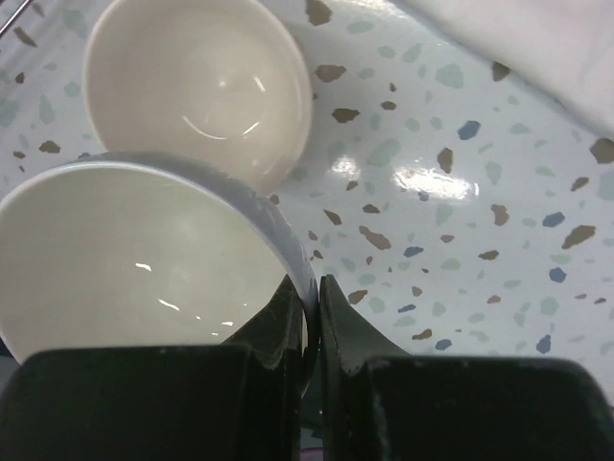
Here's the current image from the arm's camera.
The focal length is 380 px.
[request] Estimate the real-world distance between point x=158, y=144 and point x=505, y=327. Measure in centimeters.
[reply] approximately 32.0 cm
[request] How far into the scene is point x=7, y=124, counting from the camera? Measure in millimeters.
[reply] approximately 308 mm
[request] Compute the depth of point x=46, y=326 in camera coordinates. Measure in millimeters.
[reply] approximately 147 mm
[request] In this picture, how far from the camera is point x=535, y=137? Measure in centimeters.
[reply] approximately 26.6 cm
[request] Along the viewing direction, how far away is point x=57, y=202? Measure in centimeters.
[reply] approximately 13.0 cm
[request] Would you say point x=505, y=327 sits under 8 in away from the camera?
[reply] no
